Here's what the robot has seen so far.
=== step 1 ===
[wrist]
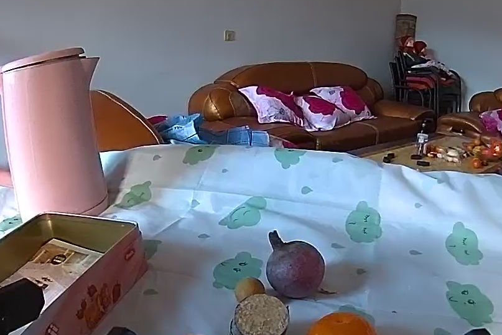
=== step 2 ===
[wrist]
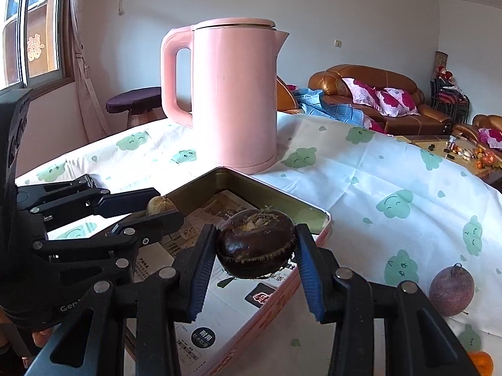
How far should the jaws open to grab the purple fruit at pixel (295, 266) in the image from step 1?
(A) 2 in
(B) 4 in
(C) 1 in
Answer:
(A)
